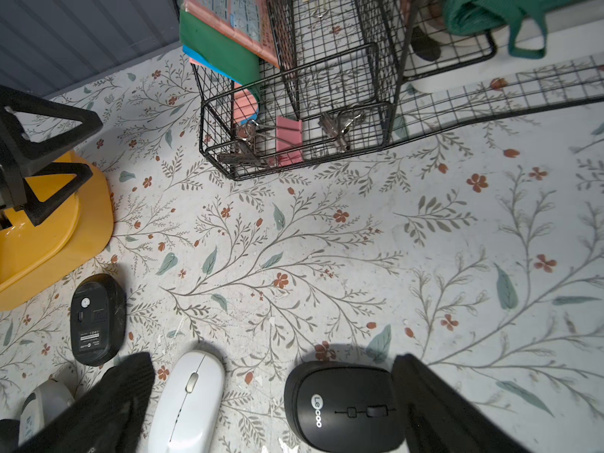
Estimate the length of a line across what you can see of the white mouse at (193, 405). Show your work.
True size ~ 6.1 cm
Edges: (159, 397), (218, 412)
Size in pixels = sqrt((218 - 159)**2 + (412 - 397)**2) = 61 px
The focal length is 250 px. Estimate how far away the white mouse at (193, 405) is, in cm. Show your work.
Distance from the camera = focal length * true size / size in pixels = 250 * 6.1 / 61 = 25.0 cm
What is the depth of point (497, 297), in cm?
21.4
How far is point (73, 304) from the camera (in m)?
0.307
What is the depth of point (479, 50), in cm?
18.7
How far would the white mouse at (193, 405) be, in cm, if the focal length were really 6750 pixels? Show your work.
Distance from the camera = focal length * true size / size in pixels = 6750 * 6.1 / 61 = 675.0 cm
